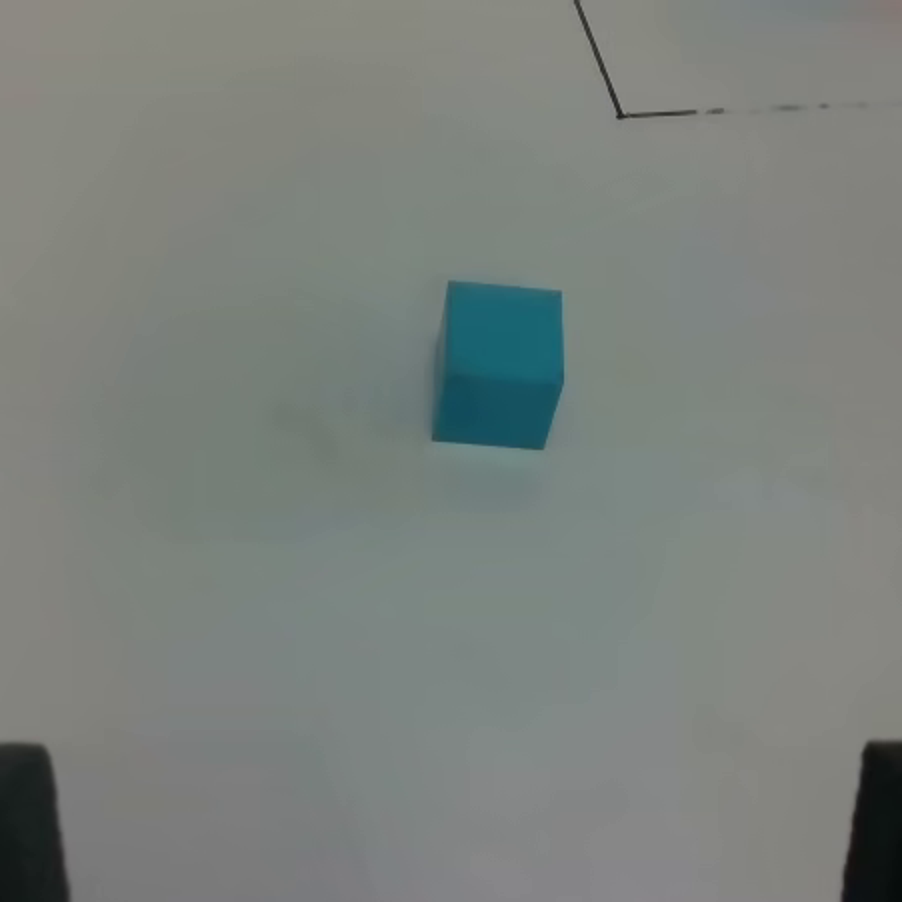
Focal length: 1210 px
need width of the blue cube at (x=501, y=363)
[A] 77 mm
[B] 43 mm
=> [B]
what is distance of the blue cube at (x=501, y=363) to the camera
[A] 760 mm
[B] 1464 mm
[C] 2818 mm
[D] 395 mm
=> [D]
